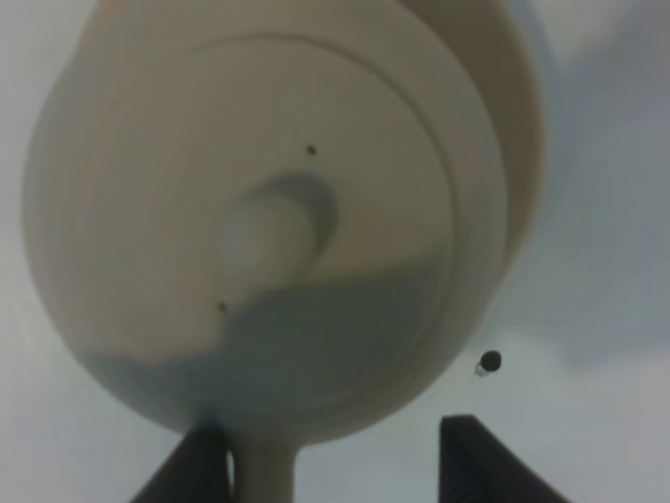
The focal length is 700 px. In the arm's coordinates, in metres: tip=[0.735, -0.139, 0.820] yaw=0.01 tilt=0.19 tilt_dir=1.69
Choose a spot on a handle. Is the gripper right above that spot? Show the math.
Handle: at (266, 497)
Going straight down, the gripper lands at: (311, 343)
Gap right in the image ≈ -0.009 m
Gap up in the image ≈ -0.007 m
Image right, in the arm's axes = (cos(yaw), sin(yaw)) = (cos(0.01), sin(0.01)) = (1.000, 0.010)
Image up, in the arm's axes = (-sin(yaw), cos(yaw)) = (-0.010, 1.000)
Move = gap right × image right + gap up × image up = -0.009 × (1.000, 0.010) + (-0.007) × (-0.010, 1.000) = (-0.009, -0.007) m
Goal = tip + move = (0.735, -0.139) + (-0.009, -0.007) = (0.726, -0.146) m
Distance to move = √((-0.009)² + (-0.007)²) = 0.011 m
Lined up (within 0.02 m)? 0.011 < 0.02, so yes
